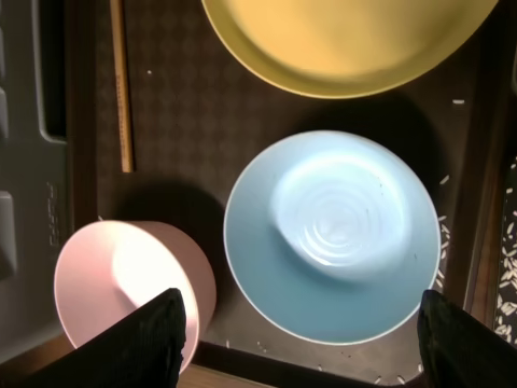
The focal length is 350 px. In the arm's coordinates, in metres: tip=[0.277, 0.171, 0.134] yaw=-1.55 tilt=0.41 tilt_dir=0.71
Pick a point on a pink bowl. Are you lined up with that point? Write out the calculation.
Pink bowl: pixel (126, 260)
Where the gripper would land: (356, 222)
Gap right in the picture ≈ -0.186 m
Gap up in the picture ≈ -0.044 m
Picture right, in the arm's axes = (cos(yaw), sin(yaw)) = (cos(-1.55), sin(-1.55)) = (0.021, -1.000)
Picture up, in the arm's axes = (-sin(yaw), cos(yaw)) = (1.000, 0.021)
Move = gap right × picture right + gap up × picture up = -0.186 × (0.021, -1.000) + (-0.044) × (1.000, 0.021) = (-0.048, 0.185) m
Target = tip + move = (0.277, 0.171) + (-0.048, 0.185) = (0.229, 0.356) m
Length of the move = √((-0.048)² + 0.185²) = 0.191 m
Lined up (within 0.02 m)? 0.191 ≥ 0.02, so no
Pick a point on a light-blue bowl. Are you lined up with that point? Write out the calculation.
Light-blue bowl: pixel (333, 225)
Where the gripper would land: (356, 222)
Gap right in the picture ≈ -0.015 m
Gap up in the picture ≈ -0.004 m
Picture right, in the arm's axes = (cos(yaw), sin(yaw)) = (cos(-1.55), sin(-1.55)) = (0.021, -1.000)
Picture up, in the arm's axes = (-sin(yaw), cos(yaw)) = (1.000, 0.021)
Move = gap right × picture right + gap up × picture up = -0.015 × (0.021, -1.000) + (-0.004) × (1.000, 0.021) = (-0.004, 0.015) m
Target = tip + move = (0.277, 0.171) + (-0.004, 0.015) = (0.273, 0.186) m
Length of the move = √((-0.004)² + 0.015²) = 0.016 m
Lined up (within 0.02 m)? 0.016 < 0.02, so yes
